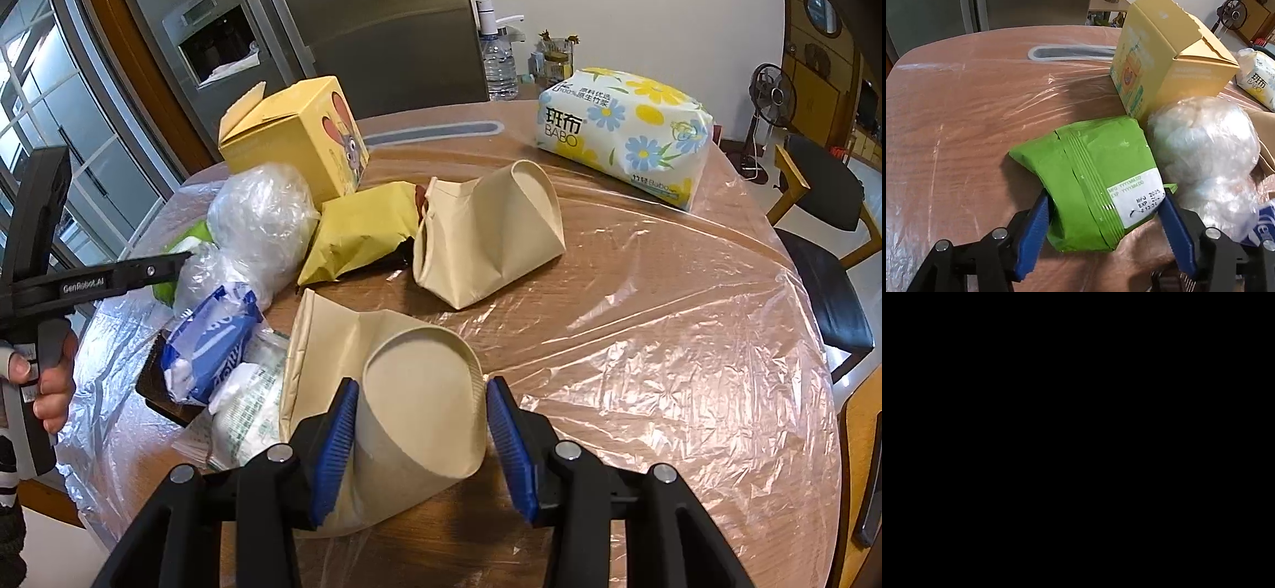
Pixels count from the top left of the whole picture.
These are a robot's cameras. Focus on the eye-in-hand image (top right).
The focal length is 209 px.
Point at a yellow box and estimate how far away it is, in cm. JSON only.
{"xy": [1161, 57], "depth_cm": 12.7}
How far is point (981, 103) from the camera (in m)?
0.16
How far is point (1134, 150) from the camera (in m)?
0.12
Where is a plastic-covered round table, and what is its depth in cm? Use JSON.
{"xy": [947, 111], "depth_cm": 15.2}
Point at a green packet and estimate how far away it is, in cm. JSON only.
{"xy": [1097, 179], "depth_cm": 11.0}
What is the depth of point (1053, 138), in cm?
12.6
